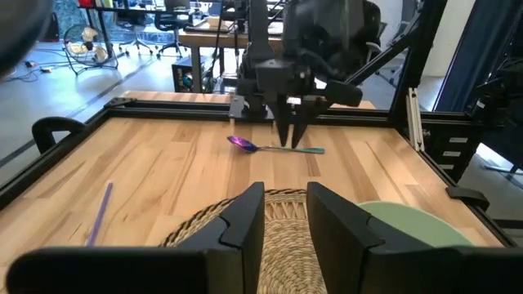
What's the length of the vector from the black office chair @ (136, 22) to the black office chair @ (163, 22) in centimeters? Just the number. 44.6
